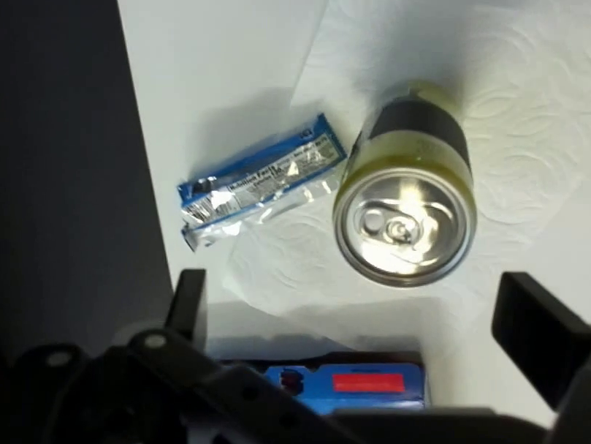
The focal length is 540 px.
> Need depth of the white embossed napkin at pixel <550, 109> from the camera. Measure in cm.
roughly 32.4cm
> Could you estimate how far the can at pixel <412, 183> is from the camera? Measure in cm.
roughly 20.9cm
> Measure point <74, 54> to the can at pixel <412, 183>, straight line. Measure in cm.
roughly 51.4cm
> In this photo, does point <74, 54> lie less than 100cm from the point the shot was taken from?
yes
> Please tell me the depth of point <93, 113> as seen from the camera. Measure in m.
roughly 0.623m
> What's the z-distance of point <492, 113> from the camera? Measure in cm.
roughly 33.1cm
